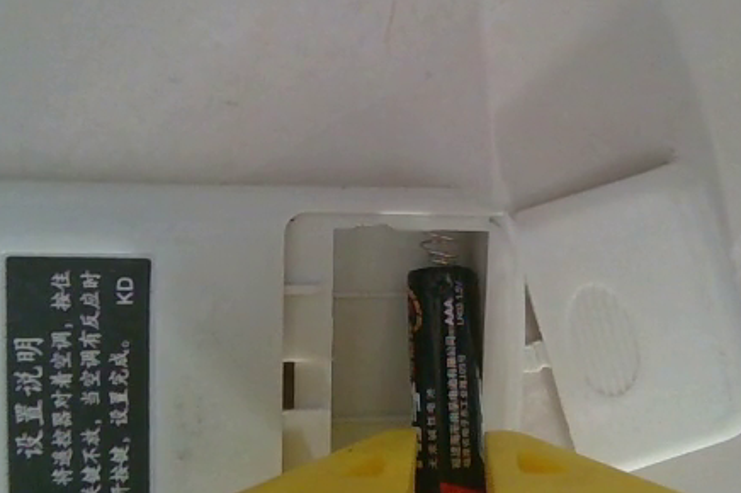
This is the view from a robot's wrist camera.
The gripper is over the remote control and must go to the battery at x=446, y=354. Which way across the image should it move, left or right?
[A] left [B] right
[B]
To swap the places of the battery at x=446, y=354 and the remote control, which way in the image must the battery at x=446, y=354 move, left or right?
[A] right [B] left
[B]
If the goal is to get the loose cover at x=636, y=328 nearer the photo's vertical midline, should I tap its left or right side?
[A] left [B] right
[B]
